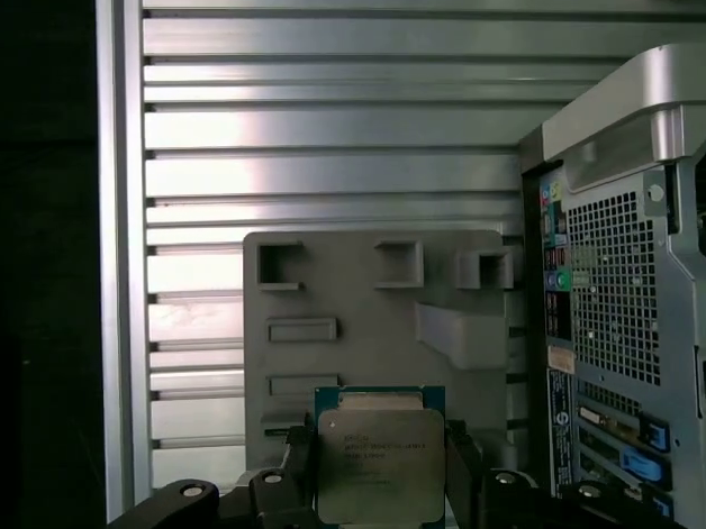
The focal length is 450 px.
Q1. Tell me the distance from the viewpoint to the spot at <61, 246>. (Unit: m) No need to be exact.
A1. 1.17m

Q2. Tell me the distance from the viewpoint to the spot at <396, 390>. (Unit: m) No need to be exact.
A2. 0.17m

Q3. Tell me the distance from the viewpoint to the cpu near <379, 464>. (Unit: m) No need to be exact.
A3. 0.15m

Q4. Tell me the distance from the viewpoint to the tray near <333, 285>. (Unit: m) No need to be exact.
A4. 0.37m

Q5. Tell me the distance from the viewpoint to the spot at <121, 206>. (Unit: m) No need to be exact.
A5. 0.37m

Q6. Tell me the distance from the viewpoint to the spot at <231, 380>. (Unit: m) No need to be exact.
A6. 0.37m

